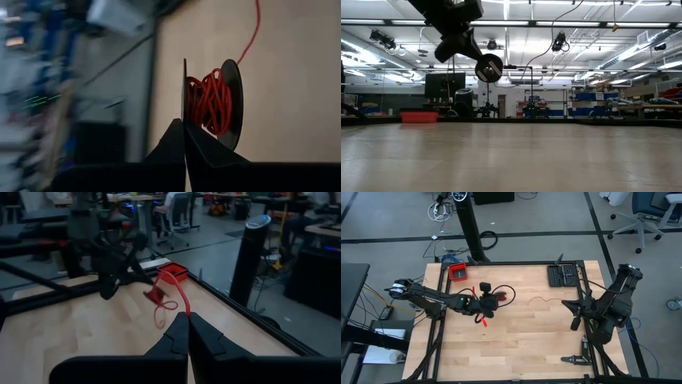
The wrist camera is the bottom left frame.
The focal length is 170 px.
The real-world distance between the spool near (155, 294) and the spot at (180, 304) is approximately 24.2 cm.
The straight-line distance between the spot at (316, 345) and the spot at (124, 331) is 171.6 cm.
The photo places the spool near (155, 294) at a depth of 44.5 cm.
Looking at the spot at (316, 345) and the spot at (124, 331), what sits nearer the lens is the spot at (124, 331).
Comparing the spot at (288, 236) with the spot at (115, 297), the nearer to the camera is the spot at (115, 297).
Measured point to point, the spot at (26, 314) and the spot at (288, 236) are 298.4 cm apart.
